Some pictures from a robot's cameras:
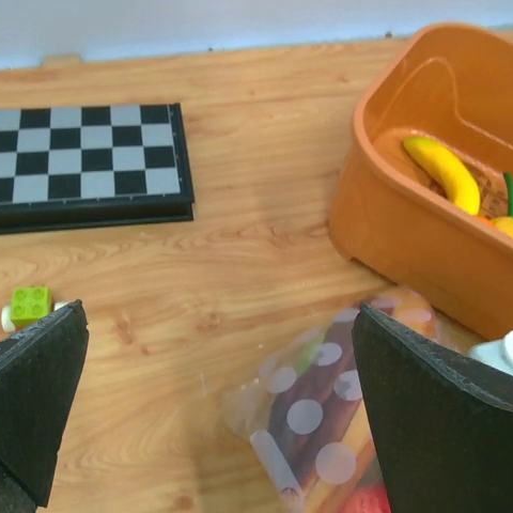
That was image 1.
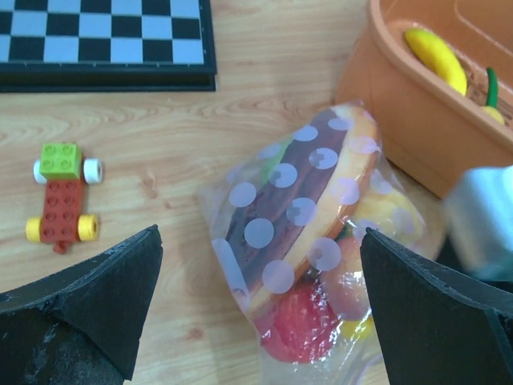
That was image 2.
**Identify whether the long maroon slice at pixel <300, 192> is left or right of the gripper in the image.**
right

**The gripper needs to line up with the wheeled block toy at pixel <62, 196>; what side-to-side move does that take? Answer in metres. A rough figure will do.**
left by 0.20 m

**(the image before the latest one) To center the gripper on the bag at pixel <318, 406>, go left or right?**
right

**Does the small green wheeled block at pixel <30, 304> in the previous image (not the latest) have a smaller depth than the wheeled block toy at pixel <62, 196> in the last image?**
nope

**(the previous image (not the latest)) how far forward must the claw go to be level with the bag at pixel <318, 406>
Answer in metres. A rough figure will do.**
0.04 m

